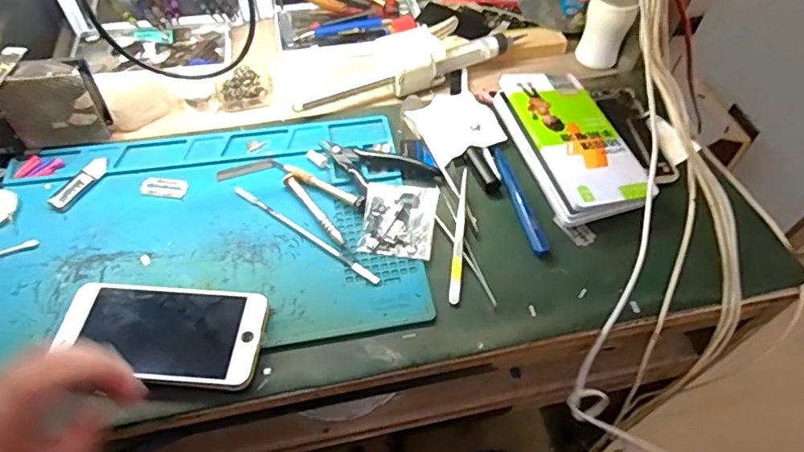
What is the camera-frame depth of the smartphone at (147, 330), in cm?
41.8
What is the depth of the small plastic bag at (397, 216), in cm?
49.2
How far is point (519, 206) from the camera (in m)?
0.51
